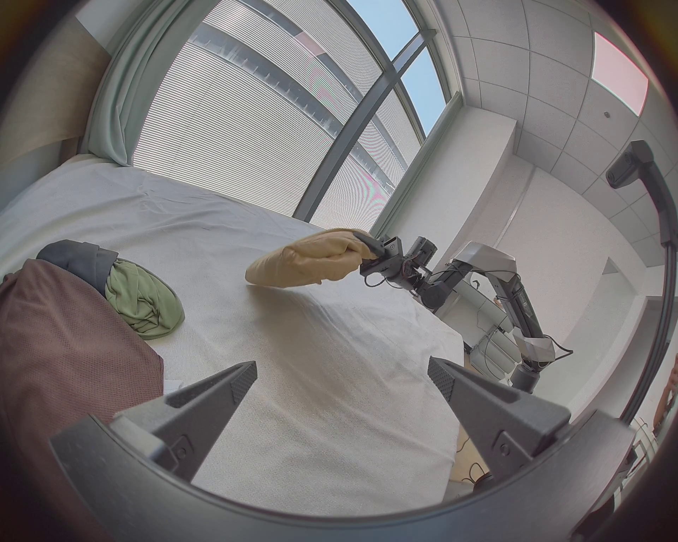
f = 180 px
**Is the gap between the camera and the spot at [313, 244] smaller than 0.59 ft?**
No

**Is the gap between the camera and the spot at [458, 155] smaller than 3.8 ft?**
No

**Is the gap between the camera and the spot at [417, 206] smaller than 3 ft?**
No

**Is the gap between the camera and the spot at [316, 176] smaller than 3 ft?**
No

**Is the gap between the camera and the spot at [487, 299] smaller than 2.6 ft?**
No

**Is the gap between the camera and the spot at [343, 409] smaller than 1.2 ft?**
Yes

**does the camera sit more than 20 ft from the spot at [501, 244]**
No

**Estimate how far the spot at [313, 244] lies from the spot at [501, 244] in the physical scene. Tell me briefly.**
About 9.5 ft apart.

